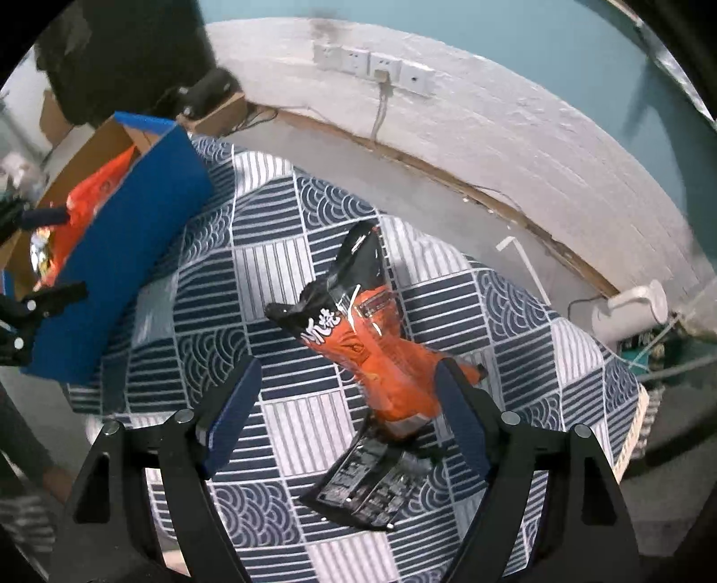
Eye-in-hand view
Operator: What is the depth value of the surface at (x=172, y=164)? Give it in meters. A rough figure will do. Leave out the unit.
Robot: 0.22
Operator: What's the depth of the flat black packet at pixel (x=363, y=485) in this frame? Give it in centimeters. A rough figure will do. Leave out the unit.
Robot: 18
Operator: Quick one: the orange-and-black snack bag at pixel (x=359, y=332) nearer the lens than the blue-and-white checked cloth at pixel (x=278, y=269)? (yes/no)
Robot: Yes
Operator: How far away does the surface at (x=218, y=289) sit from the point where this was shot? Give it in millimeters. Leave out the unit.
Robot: 243
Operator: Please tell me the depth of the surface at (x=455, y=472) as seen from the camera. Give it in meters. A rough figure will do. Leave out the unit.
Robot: 0.21
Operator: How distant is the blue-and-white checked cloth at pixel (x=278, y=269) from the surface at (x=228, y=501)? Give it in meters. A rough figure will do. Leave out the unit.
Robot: 0.23
